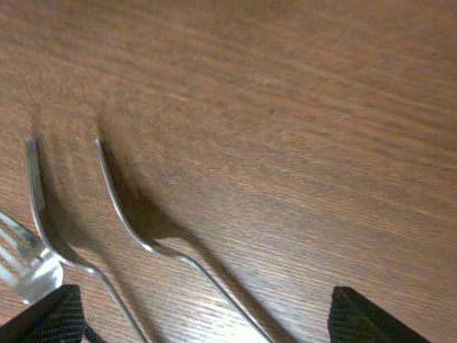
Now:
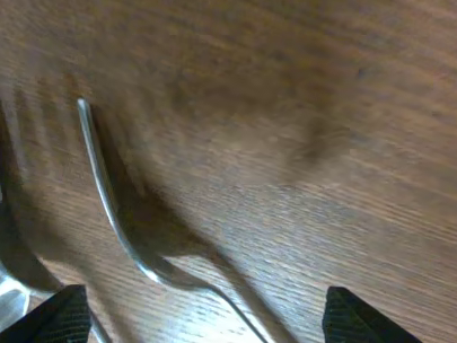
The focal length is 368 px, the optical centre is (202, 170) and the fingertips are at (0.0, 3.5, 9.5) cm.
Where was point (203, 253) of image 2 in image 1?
[180, 235]
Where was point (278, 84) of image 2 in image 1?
[221, 120]
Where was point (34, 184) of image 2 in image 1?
[65, 195]
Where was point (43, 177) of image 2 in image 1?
[71, 190]
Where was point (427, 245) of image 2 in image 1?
[330, 221]
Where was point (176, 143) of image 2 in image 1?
[158, 162]
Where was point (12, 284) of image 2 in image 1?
[53, 263]
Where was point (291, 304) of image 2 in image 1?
[243, 267]
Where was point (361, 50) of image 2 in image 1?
[271, 97]
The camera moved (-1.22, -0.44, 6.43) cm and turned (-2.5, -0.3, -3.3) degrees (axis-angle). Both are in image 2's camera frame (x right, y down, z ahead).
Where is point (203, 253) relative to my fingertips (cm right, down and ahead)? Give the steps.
Same point in image 1: (180, 235)
Lens distortion: small
With the camera's turn undone = (180, 235) rotated by (2.5, 0.3, 3.3) degrees = (179, 217)
Parallax in y = 217 - 253 = -36 px
Pixels from centre = 217 - 170 = 47 px
Depth = (focal length * move down - pixels from centre * move ahead) / parallax = (368 * (-0.44) - 47 * 6.43) / (-36) = (-161.92 - 302.21) / (-36) = -464.13 / (-36) = 12.9 cm
Right of the camera = (x - centre x) * depth / focal length = (203 - 202) * 12.9 / 368 = 0.0 cm
Down from the camera = (y - centre y) * depth / focal length = (253 - 170) * 12.9 / 368 = 2.9 cm
Offset = (right, down, depth) - fingertips = (0.0, 2.9, 12.9) - (0.0, 3.5, 9.5) = (0.0, -0.6, 3.4) cm
If I closed now, would that point be between the fingertips? no
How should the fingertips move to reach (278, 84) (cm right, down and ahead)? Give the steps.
Same point in image 1: (221, 120)
Lens distortion: small
With the camera's turn undone = (221, 120) rotated by (2.5, 0.3, 3.3) degrees = (226, 105)
Parallax in x = 226 - 278 = -52 px
Pixels from centre = 226 - 202 = 24 px
Depth = (focal length * move right - pixels from centre * move ahead) / parallax = (368 * (-1.22) - 24 * 6.43) / (-52) = (-448.96 - 154.32) / (-52) = -603.28 / (-52) = 11.6 cm
Right of the camera = (x - centre x) * depth / focal length = (278 - 202) * 11.6 / 368 = 2.4 cm
Down from the camera = (y - centre y) * depth / focal length = (84 - 170) * 11.6 / 368 = -2.7 cm
Offset = (right, down, depth) - fingertips = (2.4, -2.7, 11.6) - (0.0, 3.5, 9.5) = (2.4, -6.2, 2.1) cm
If I closed now, would that point be between the fingertips? no
